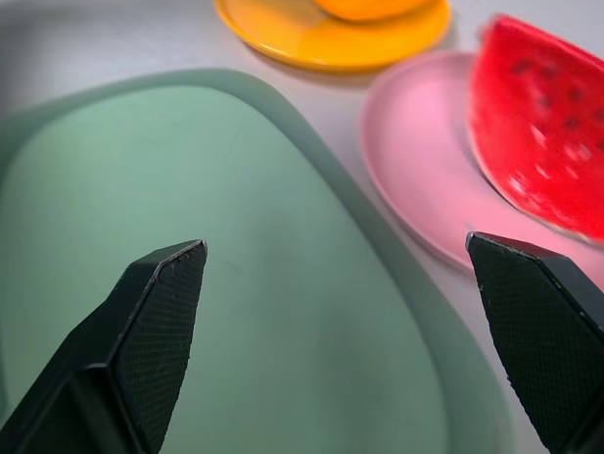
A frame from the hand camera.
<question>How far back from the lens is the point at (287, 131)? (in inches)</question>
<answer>Estimated at 10.0 in.</answer>
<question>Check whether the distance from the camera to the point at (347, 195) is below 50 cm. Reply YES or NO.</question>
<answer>YES</answer>
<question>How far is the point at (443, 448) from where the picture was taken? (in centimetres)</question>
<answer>Depth: 15.1 cm.</answer>
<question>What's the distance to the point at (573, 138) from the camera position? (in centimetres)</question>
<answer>I'd estimate 19.6 cm.</answer>
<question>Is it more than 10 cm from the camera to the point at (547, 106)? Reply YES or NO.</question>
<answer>YES</answer>
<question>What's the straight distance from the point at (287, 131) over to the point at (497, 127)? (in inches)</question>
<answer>roughly 4.9 in</answer>
